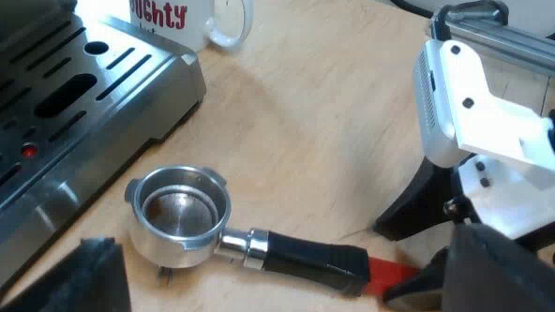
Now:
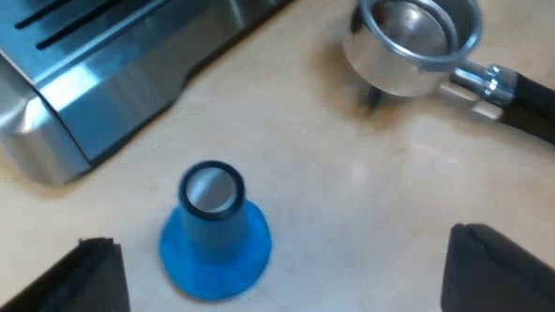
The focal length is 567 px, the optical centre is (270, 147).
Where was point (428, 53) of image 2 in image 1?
[195, 233]
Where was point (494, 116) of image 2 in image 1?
[260, 267]
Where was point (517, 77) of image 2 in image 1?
[269, 234]
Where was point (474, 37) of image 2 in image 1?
[227, 213]
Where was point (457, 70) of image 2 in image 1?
[224, 237]
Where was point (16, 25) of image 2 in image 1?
out of view
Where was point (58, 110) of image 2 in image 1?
out of view
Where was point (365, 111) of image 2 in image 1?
[165, 282]
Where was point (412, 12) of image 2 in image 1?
[182, 200]
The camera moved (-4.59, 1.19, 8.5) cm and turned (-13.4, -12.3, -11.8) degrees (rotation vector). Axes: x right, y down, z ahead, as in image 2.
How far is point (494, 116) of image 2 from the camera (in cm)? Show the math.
In image 1: (260, 267)
Lens distortion: small
Without the rotation = (260, 267) rotated by (13.4, 12.3, 11.8) degrees = (371, 142)
Disparity in x = 371 - 494 = -123 px
Pixels from centre = 371 - 270 = 101 px
Depth = (focal length · move right - pixels from centre · move ahead) / disparity = (567 · (-4.59) - 101 · 8.5) / (-123) = (-2602.53 - 858.5) / (-123) = -3461.03 / (-123) = 28.1 cm
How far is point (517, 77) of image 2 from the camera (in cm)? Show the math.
In image 1: (269, 234)
Lens distortion: small
Without the rotation = (269, 234) rotated by (13.4, 12.3, 11.8) degrees = (387, 112)
Disparity in x = 387 - 517 = -130 px
Pixels from centre = 387 - 270 = 117 px
Depth = (focal length · move right - pixels from centre · move ahead) / disparity = (567 · (-4.59) - 117 · 8.5) / (-130) = (-2602.53 - 994.5) / (-130) = -3597.03 / (-130) = 27.7 cm
